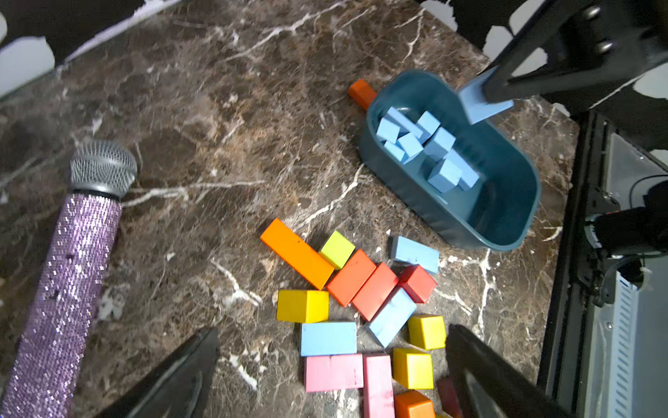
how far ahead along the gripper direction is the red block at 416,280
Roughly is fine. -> 6 in.
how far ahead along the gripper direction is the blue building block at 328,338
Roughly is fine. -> 4 in.
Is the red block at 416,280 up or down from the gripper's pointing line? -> Down.
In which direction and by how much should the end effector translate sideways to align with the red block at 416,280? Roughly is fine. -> 4 in right.
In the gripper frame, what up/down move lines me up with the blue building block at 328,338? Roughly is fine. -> 6 in down.
